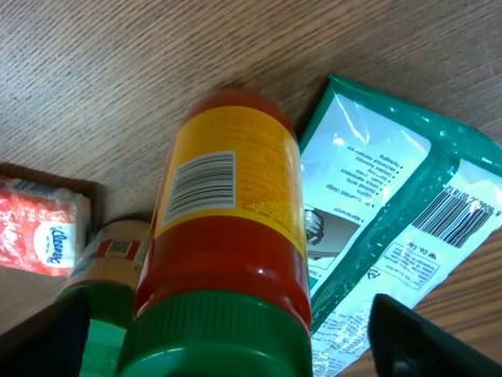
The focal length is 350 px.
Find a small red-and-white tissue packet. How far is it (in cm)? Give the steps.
Pixel: (23, 218)
Endpoints: (9, 267), (27, 182)
Apparent size = sqrt((27 - 9)^2 + (267 - 182)^2) = 87 px
Real size: about 5.7 cm
Depth = focal length * real size / apparent size = 350 * 5.7 / 87 = 22.9 cm
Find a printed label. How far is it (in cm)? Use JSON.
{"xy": [233, 175], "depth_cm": 10.3}
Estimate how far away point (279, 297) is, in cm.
7.3
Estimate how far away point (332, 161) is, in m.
0.19
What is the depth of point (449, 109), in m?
0.19
